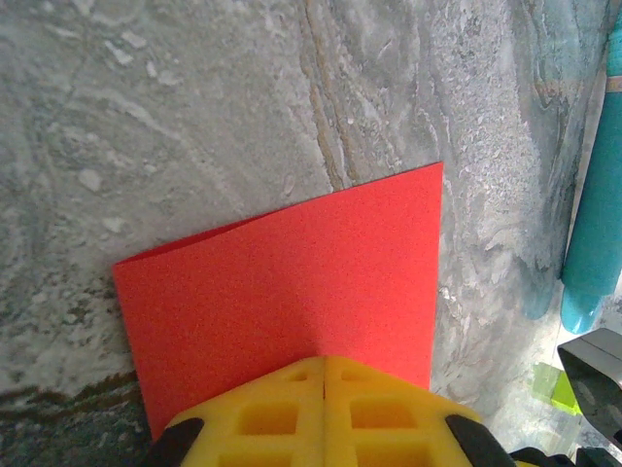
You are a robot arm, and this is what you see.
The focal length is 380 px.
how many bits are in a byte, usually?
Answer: eight bits
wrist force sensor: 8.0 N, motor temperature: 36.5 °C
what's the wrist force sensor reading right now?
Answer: the wrist force sensor reads 8.0 N.
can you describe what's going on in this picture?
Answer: a gripper with yellow fingers is reaching over a folded red sheet on a grey, stone-patterned surface. a teal pen-like object lies over on the right, with a small bright green item and a metallic-looking thing near the lower right corner.
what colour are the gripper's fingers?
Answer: yellow
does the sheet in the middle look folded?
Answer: yes, it does
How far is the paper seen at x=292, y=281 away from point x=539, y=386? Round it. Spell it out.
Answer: Thirty-two centimetres
